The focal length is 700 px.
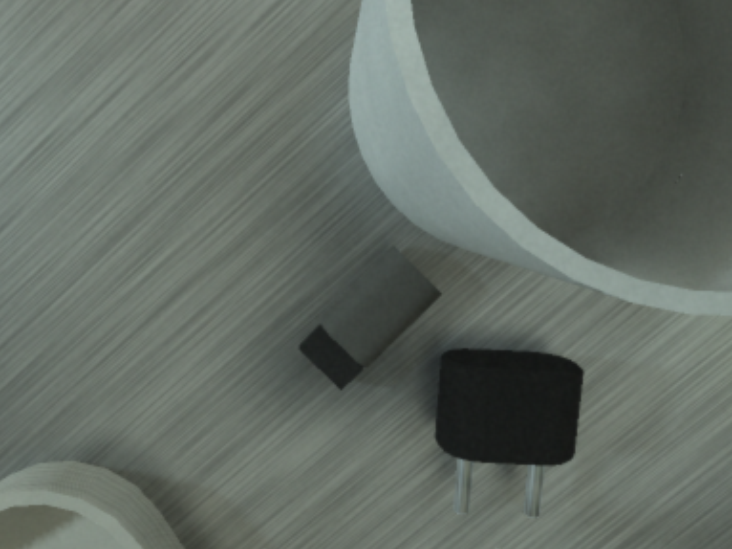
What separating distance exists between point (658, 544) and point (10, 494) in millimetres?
181

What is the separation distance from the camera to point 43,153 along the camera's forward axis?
0.609 ft

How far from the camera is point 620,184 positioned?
19.2 cm

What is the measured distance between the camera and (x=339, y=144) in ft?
0.62

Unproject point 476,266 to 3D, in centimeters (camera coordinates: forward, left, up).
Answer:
(19.6, -3.0, 0.2)

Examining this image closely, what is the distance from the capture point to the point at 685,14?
0.18 meters

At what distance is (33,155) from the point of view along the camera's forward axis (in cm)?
18.5

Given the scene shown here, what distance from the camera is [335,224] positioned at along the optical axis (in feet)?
0.63

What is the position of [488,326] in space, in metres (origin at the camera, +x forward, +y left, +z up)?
(0.197, -0.034, -0.014)

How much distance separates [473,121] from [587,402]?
0.08 metres

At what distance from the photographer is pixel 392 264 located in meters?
0.18

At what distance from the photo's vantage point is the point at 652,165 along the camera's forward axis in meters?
0.19
